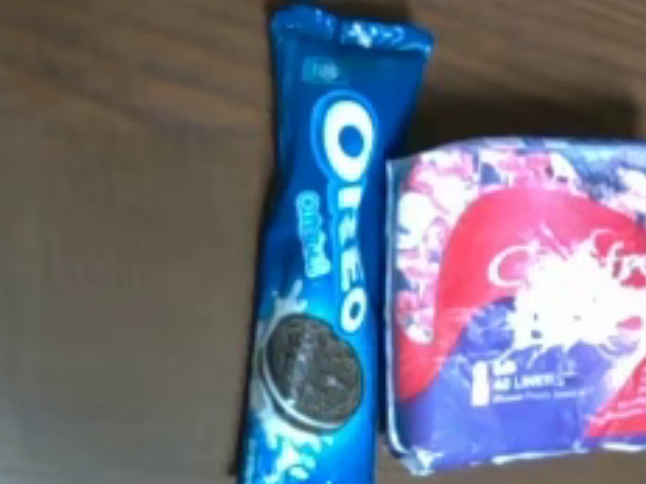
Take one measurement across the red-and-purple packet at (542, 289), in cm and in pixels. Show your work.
Physical size ≈ 11.9 cm
Endpoints: (541, 140), (545, 454)
Apparent size = sqrt((545 - 541)^2 + (454 - 140)^2) = 314 px
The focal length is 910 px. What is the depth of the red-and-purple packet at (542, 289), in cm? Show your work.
Depth = focal length * physical size / apparent size = 910 * 11.9 / 314 = 34.5 cm
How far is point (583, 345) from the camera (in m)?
0.344
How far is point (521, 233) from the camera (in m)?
0.335
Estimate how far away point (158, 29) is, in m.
0.340
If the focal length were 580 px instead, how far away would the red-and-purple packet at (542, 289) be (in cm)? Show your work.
Depth = focal length * physical size / apparent size = 580 * 11.9 / 314 = 22.0 cm
